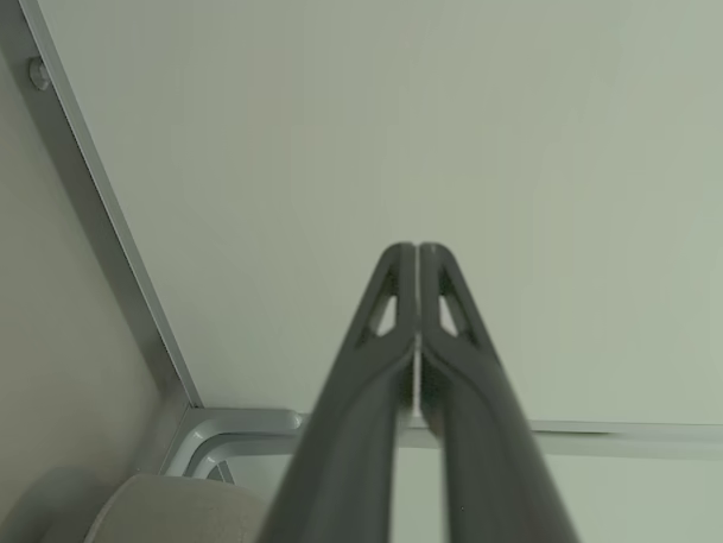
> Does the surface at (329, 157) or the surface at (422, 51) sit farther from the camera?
surface at (329, 157)
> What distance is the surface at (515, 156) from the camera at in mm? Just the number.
603
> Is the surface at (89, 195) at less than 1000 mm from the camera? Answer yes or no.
yes
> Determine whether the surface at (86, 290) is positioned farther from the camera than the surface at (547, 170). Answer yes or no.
yes
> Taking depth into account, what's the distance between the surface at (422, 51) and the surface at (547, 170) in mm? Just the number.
190
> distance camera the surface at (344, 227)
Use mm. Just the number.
697
